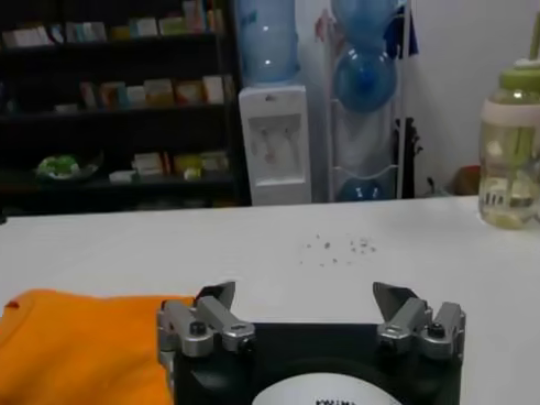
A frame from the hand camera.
How far is point (319, 111) from where the picture was taken? Answer in a sentence.
Answer:
The camera sees point (319, 111) at a depth of 1.95 m.
Find the depth of point (341, 70). Answer in a sentence.
Answer:
Point (341, 70) sits 1.55 m from the camera.
Farther one, point (528, 263) or point (451, 73)? Answer in a sentence.
Answer:
Depth comparison of point (528, 263) and point (451, 73): the farther is point (451, 73).
Determine whether point (69, 146) is located at a distance greater than 2.9 m from the camera.
Answer:
no
Distance, point (341, 70) to point (117, 89)? Answer in a sentence.
Answer:
Point (341, 70) and point (117, 89) are 1.20 m apart.
I'm wondering how far point (451, 73) is from point (528, 263). Answer in a sentence.
Answer:
The distance of point (528, 263) from point (451, 73) is about 1.65 m.
